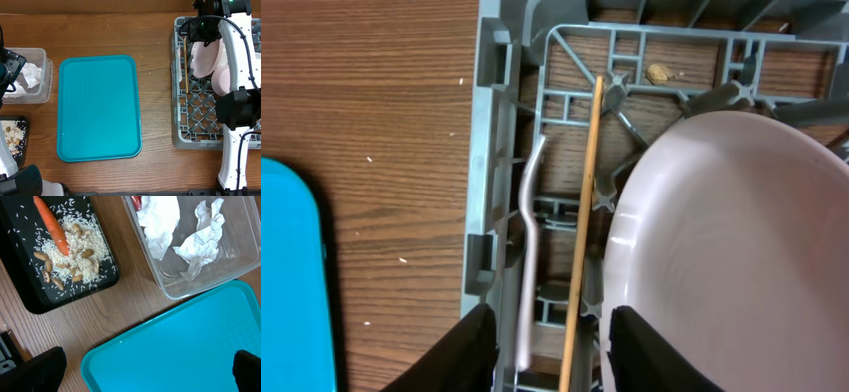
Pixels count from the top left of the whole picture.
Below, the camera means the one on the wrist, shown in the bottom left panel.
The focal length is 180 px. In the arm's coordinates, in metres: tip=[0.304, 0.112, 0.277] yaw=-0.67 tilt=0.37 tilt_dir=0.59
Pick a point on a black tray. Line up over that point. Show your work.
Black tray: pixel (13, 277)
Spot straight below the gripper: (134, 296)
Gap right in the image ~ -0.224 m
Gap up in the image ~ 0.036 m
Image right, in the arm's axes = (cos(yaw), sin(yaw)) = (cos(-0.67), sin(-0.67)) = (0.784, -0.621)
Image up, in the arm's axes = (-sin(yaw), cos(yaw)) = (0.621, 0.784)
Move = gap right * image right + gap up * image up = -0.224 * (0.784, -0.621) + 0.036 * (0.621, 0.784) = (-0.153, 0.167) m
New position = tip + move = (0.304, 0.112) + (-0.153, 0.167) = (0.151, 0.279) m
Length of the move = sqrt((-0.153)**2 + 0.167**2) = 0.226 m
Lined up before the move (within 0.02 m)? 0.226 >= 0.02, so no
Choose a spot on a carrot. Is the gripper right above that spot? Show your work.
Carrot: pixel (51, 226)
Spot straight below the gripper: (134, 296)
Gap right in the image ~ -0.152 m
Gap up in the image ~ 0.131 m
Image right, in the arm's axes = (cos(yaw), sin(yaw)) = (cos(-0.67), sin(-0.67)) = (0.784, -0.621)
Image up, in the arm's axes = (-sin(yaw), cos(yaw)) = (0.621, 0.784)
Move = gap right * image right + gap up * image up = -0.152 * (0.784, -0.621) + 0.131 * (0.621, 0.784) = (-0.038, 0.197) m
New position = tip + move = (0.304, 0.112) + (-0.038, 0.197) = (0.266, 0.309) m
Length of the move = sqrt((-0.038)**2 + 0.197**2) = 0.201 m
Lined up (within 0.02 m)? 0.201 >= 0.02, so no
